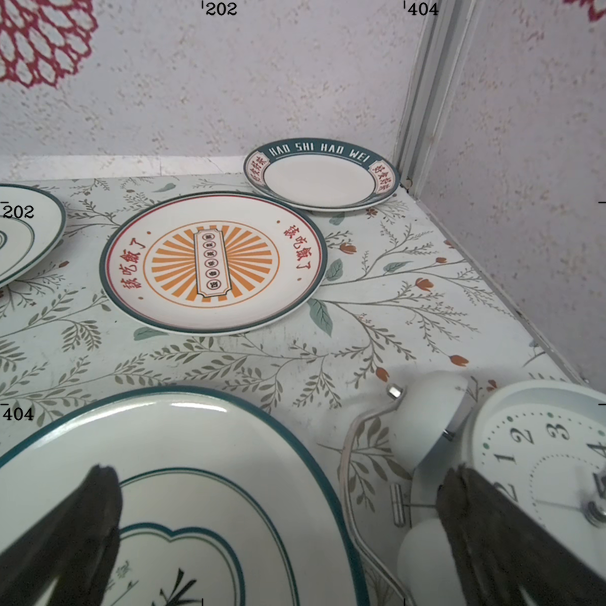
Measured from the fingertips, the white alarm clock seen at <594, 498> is 5 inches away.
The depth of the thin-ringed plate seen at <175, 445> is 7 inches.
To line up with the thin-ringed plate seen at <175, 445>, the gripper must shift left.
